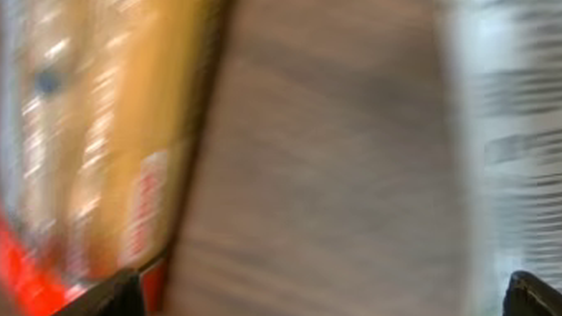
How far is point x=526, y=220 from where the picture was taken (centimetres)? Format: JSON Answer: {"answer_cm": 16.5}
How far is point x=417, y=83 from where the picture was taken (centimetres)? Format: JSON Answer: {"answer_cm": 16.2}
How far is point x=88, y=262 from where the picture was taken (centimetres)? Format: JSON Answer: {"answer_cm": 21.0}
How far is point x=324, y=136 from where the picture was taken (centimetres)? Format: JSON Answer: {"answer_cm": 18.6}
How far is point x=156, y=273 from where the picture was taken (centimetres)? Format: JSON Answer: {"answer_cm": 24.3}
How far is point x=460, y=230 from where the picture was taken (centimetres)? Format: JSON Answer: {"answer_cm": 17.8}
